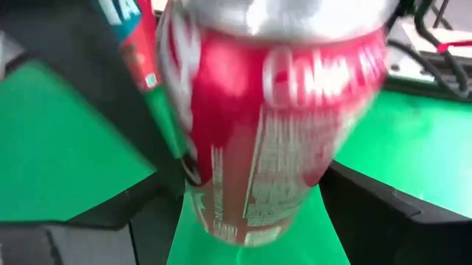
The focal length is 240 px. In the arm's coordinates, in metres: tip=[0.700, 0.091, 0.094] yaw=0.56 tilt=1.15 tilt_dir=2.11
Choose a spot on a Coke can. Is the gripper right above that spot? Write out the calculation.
Coke can: pixel (273, 72)
Spot straight below the gripper: (245, 235)
Error right in the image: about -0.005 m, ignoring height (the point only appears right of the landing spot because of the viewpoint)
Error up in the image: about -0.019 m, ignoring height (the point only appears above the landing spot because of the viewpoint)
Image right, in the arm's axes = (cos(yaw), sin(yaw)) = (cos(0.56), sin(0.56)) = (0.847, 0.531)
Image up, in the arm's axes = (-sin(yaw), cos(yaw)) = (-0.531, 0.847)
Move = error right * image right + error up * image up = -0.005 * (0.847, 0.531) + (-0.019) * (-0.531, 0.847) = (0.006, -0.019) m
Goal = tip + move = (0.700, 0.091) + (0.006, -0.019) = (0.706, 0.072) m
Length of the move = sqrt(0.006^2 + (-0.019)^2) = 0.01992 m
Lined up (within 0.02 m)? 0.01992 < 0.02, so yes
